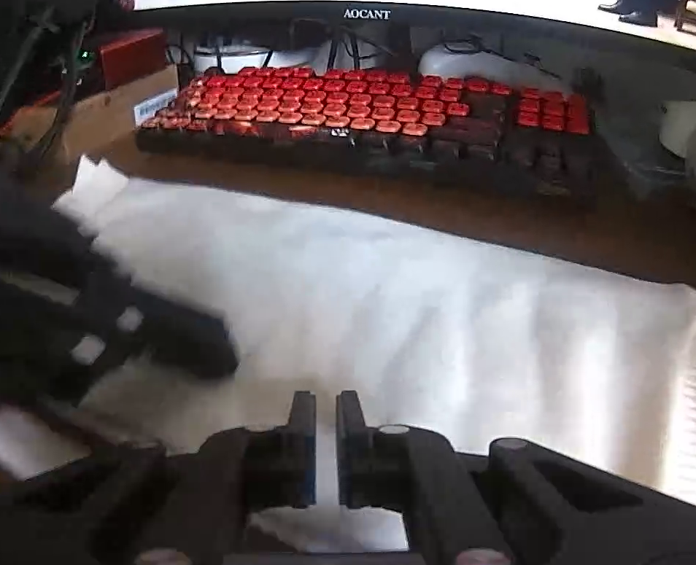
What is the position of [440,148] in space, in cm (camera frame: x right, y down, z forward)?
(6.1, -8.8, 34.6)

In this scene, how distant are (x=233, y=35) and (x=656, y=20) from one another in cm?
38.7

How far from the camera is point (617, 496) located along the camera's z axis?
0.070 metres

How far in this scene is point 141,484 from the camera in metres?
0.072

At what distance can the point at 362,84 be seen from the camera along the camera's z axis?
1.386 ft

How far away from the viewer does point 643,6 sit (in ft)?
1.087

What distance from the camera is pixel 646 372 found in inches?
6.96

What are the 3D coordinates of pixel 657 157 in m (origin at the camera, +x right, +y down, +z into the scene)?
(0.231, -0.092, 0.350)

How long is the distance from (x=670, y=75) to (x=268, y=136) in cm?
36.0

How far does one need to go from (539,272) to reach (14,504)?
0.222 meters

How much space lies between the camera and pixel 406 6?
1.336 ft

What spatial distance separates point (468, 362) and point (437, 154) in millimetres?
192

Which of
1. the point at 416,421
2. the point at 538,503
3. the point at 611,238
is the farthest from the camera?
the point at 611,238

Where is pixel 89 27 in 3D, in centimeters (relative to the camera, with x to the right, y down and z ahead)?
(-26.1, -25.9, 46.4)

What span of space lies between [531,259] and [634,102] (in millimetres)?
292

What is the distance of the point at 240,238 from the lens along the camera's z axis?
0.878 ft

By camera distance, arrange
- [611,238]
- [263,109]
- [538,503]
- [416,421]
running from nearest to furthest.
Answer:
[538,503], [416,421], [611,238], [263,109]

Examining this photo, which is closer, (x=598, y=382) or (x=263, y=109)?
(x=598, y=382)

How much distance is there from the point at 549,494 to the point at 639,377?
133mm

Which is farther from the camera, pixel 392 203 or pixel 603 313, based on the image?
pixel 392 203

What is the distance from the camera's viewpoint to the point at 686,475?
0.138m

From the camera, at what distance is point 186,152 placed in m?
0.413

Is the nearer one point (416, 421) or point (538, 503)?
point (538, 503)
